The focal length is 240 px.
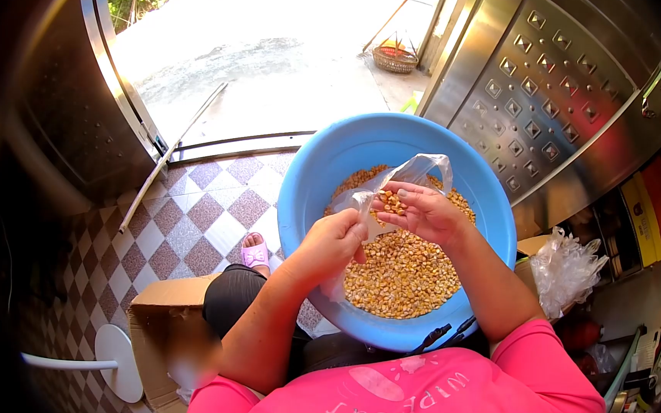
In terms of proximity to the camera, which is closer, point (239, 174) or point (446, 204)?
point (446, 204)

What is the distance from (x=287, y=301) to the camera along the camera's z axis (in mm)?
254

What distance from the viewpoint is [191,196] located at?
2.974 feet

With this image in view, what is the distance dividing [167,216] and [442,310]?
1051 millimetres

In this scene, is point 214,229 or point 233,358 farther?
point 214,229

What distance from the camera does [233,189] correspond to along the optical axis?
939mm

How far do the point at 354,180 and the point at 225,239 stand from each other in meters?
0.573

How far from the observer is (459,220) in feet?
1.001

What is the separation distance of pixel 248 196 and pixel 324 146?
606 millimetres

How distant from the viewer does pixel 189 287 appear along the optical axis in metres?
0.501

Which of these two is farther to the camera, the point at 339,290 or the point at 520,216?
the point at 520,216

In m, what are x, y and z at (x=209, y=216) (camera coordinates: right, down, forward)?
(-0.495, 0.038, 0.874)

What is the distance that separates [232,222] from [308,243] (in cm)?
70.0

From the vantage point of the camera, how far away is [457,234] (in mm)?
307

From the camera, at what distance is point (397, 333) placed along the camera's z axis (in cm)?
28.1

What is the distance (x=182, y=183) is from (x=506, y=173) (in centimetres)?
131.3

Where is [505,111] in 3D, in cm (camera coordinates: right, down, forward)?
(53.5, -30.6, 54.1)

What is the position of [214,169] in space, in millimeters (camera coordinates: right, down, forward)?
(-529, -167, 971)

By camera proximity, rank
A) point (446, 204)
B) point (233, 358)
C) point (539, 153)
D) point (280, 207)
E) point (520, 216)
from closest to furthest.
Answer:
1. point (233, 358)
2. point (446, 204)
3. point (280, 207)
4. point (539, 153)
5. point (520, 216)

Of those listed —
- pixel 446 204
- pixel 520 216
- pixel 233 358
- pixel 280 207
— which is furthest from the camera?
pixel 520 216

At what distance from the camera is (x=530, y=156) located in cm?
53.1

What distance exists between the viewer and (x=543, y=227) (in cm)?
58.3

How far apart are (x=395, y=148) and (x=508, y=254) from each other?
33.7 cm
